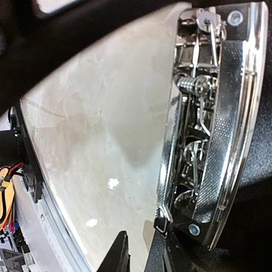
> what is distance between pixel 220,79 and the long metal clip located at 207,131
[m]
0.021m or so.
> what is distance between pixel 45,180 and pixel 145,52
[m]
0.220m or so.
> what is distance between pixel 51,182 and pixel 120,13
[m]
0.218m or so.
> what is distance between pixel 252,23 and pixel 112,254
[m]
0.103m or so.
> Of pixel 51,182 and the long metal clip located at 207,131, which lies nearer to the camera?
Going with the long metal clip located at 207,131.
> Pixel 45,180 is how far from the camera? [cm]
Its depth is about 24.4cm.
